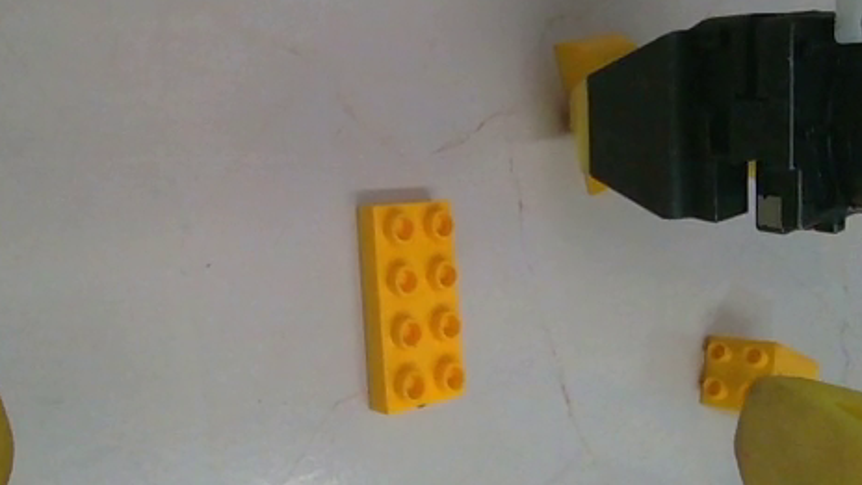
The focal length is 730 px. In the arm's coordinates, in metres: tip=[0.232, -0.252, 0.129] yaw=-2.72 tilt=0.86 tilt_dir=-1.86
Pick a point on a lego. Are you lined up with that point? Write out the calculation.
Lego: at (405, 238)
Spot straight below the gripper: (102, 346)
Gap right in the picture ≈ 0.087 m
Gap up in the picture ≈ 0.028 m
Picture right, in the arm's axes = (cos(yaw), sin(yaw)) = (cos(-2.72), sin(-2.72)) = (-0.912, -0.409)
Picture up, in the arm's axes = (-sin(yaw), cos(yaw)) = (0.409, -0.912)
Move = gap right × picture right + gap up × picture up = 0.087 × (-0.912, -0.409) + 0.028 × (0.409, -0.912) = (-0.068, -0.061) m
New position = tip + move = (0.232, -0.252) + (-0.068, -0.061) = (0.164, -0.313) m
Length of the move = √((-0.068)² + (-0.061)²) = 0.091 m
Lined up (within 0.02 m)? 0.091 ≥ 0.02, so no
